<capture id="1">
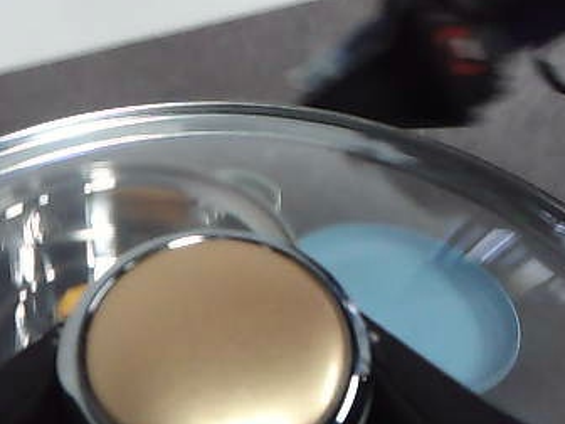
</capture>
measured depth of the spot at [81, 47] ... 37.5 in
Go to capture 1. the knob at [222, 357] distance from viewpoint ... 3.8 in
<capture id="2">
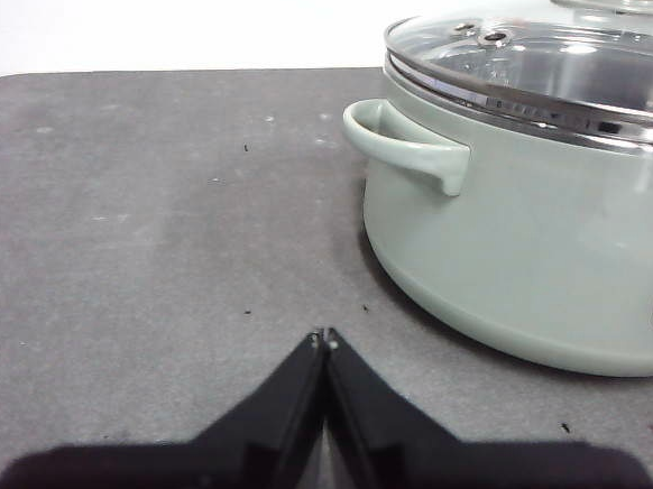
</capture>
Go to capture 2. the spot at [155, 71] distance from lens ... 28.0 in
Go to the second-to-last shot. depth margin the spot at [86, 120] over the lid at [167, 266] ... 3.5 in
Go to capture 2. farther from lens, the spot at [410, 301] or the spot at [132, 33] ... The spot at [132, 33]
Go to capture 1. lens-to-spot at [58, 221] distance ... 7.5 in
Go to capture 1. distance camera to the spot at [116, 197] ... 7.6 in
